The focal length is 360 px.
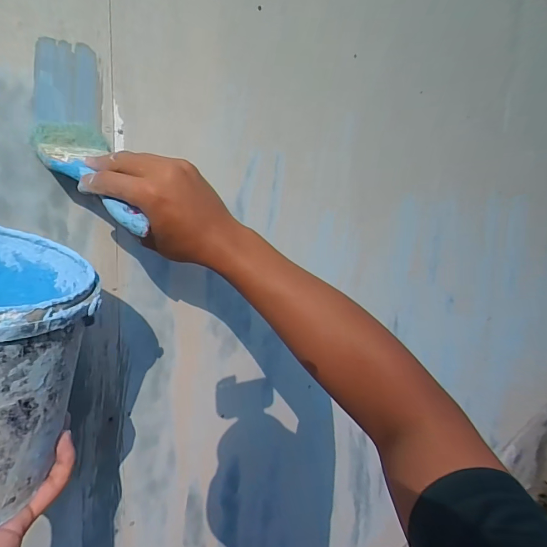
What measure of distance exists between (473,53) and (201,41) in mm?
1137

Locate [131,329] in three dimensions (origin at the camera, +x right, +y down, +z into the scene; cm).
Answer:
(-18.4, 7.3, 46.1)

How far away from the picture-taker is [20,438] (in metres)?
0.228

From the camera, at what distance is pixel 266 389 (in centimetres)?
62.1

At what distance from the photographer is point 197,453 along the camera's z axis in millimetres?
545

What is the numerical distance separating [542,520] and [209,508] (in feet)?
1.602

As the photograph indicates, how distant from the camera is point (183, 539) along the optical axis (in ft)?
1.798

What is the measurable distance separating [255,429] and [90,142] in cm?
50.2

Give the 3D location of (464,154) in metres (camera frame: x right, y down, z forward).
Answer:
(0.668, -0.415, 1.247)

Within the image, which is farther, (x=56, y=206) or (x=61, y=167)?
(x=56, y=206)

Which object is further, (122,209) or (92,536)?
(92,536)

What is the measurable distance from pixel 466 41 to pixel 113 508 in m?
1.581

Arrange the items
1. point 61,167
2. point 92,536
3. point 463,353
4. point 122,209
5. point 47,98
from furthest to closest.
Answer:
1. point 463,353
2. point 92,536
3. point 47,98
4. point 61,167
5. point 122,209

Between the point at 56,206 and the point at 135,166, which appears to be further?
the point at 56,206

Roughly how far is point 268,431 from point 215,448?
10.7 cm

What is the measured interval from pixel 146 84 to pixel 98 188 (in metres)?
0.205

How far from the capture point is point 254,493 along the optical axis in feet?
2.072

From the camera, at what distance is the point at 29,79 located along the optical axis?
1.185 feet

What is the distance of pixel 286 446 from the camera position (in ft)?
2.203

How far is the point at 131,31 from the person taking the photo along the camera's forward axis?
41.6cm

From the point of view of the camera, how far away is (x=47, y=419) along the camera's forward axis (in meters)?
0.248

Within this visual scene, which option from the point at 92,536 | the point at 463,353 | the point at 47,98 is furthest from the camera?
the point at 463,353

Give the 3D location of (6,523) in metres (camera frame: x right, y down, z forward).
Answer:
(-0.183, 0.172, 0.245)
